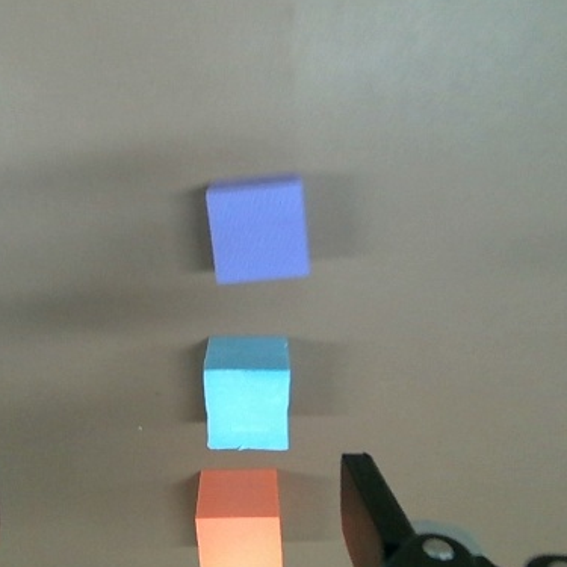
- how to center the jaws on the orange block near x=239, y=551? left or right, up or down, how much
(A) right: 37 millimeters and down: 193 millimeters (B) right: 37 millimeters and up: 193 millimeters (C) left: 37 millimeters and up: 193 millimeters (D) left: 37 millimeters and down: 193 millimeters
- (A)
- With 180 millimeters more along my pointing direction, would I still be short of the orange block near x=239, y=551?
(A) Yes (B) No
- (A)
